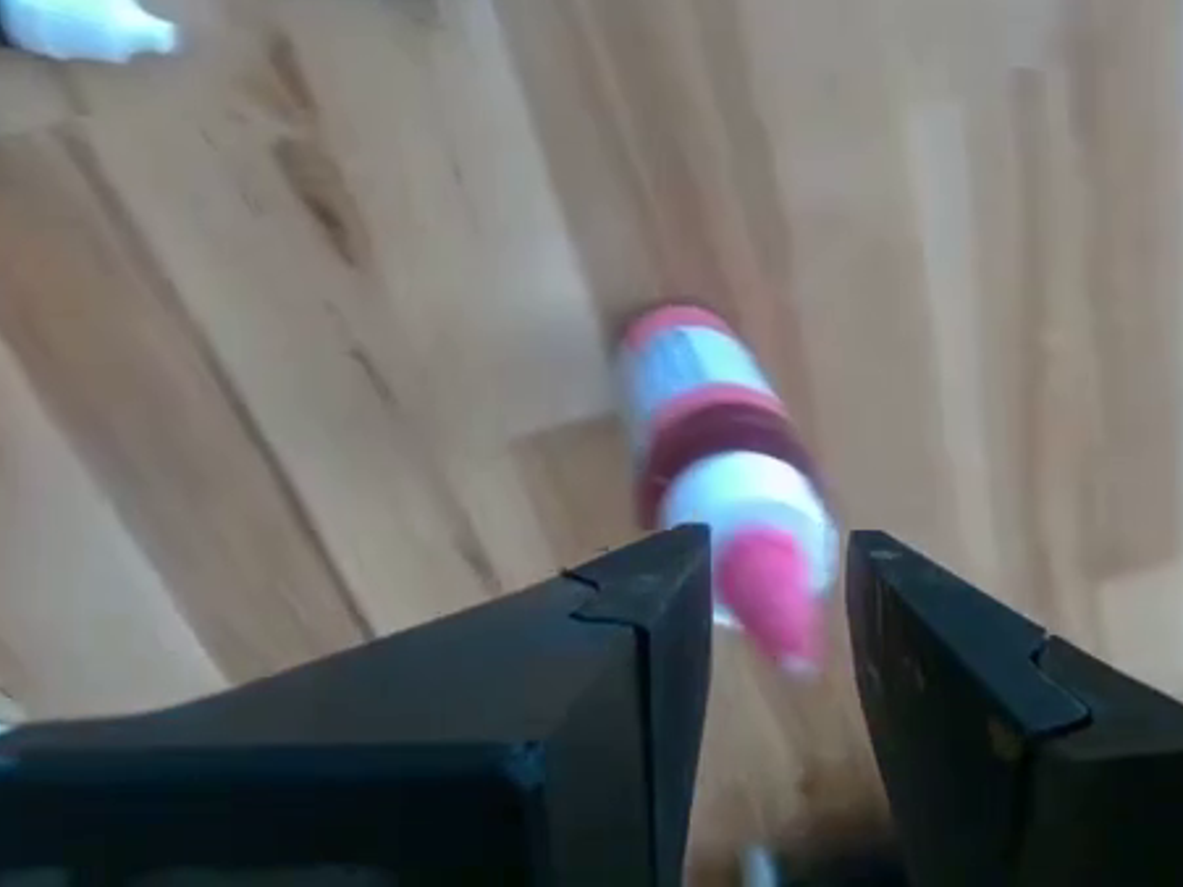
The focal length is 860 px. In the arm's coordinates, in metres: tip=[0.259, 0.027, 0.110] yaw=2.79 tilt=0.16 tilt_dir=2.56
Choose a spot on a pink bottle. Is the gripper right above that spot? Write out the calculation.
Pink bottle: pixel (725, 468)
Spot straight below the gripper: (734, 430)
Offset right in the image ≈ -0.003 m
Offset up in the image ≈ -0.003 m
Image right, in the arm's axes = (cos(yaw), sin(yaw)) = (cos(2.79), sin(2.79)) = (-0.939, 0.344)
Image up, in the arm's axes = (-sin(yaw), cos(yaw)) = (-0.344, -0.939)
Move = offset right × image right + offset up × image up = -0.003 × (-0.939, 0.344) + (-0.003) × (-0.344, -0.939) = (0.004, 0.002) m
Target = tip + move = (0.259, 0.027) + (0.004, 0.002) = (0.263, 0.029) m
Distance to move = √(0.004² + 0.002²) = 0.004 m
Lined up (within 0.02 m)? 0.004 < 0.02, so yes
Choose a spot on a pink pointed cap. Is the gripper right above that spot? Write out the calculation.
Pink pointed cap: pixel (764, 594)
Spot straight below the gripper: (734, 430)
Offset right in the image ≈ -0.002 m
Offset up in the image ≈ -0.013 m
Image right, in the arm's axes = (cos(yaw), sin(yaw)) = (cos(2.79), sin(2.79)) = (-0.939, 0.344)
Image up, in the arm's axes = (-sin(yaw), cos(yaw)) = (-0.344, -0.939)
Move = offset right × image right + offset up × image up = -0.002 × (-0.939, 0.344) + (-0.013) × (-0.344, -0.939) = (0.006, 0.012) m
Target = tip + move = (0.259, 0.027) + (0.006, 0.012) = (0.265, 0.039) m
Distance to move = √(0.006² + 0.012²) = 0.013 m
Lined up (within 0.02 m)? 0.013 < 0.02, so yes
